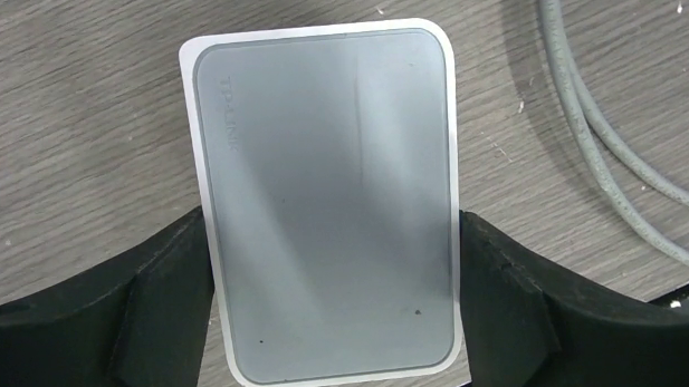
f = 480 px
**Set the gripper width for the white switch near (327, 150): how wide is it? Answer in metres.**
Approximately 0.069 m.

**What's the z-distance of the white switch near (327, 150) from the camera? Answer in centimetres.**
12.6 cm or so.

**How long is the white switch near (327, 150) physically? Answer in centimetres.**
around 10.1 cm

